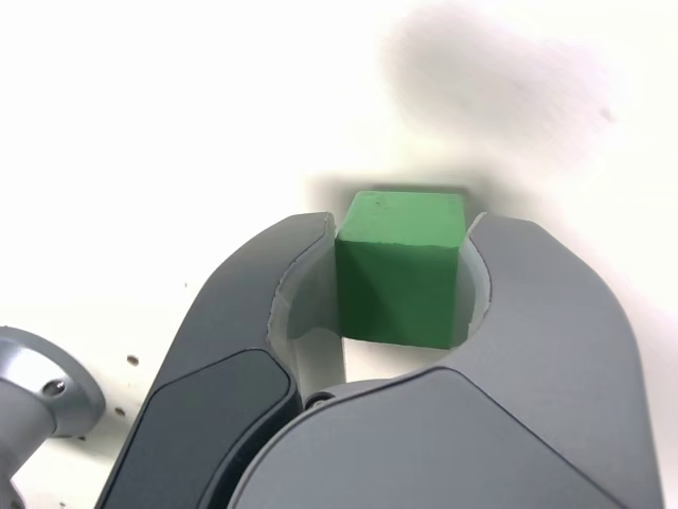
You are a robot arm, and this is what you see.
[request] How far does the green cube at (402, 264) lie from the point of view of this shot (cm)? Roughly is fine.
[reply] 12cm
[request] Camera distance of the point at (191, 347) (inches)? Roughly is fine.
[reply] 3in
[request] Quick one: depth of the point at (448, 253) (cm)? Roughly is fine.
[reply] 12cm
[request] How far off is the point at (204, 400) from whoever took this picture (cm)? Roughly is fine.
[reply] 7cm
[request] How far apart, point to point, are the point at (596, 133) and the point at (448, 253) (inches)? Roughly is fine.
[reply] 3in
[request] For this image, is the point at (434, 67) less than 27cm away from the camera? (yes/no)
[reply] Yes
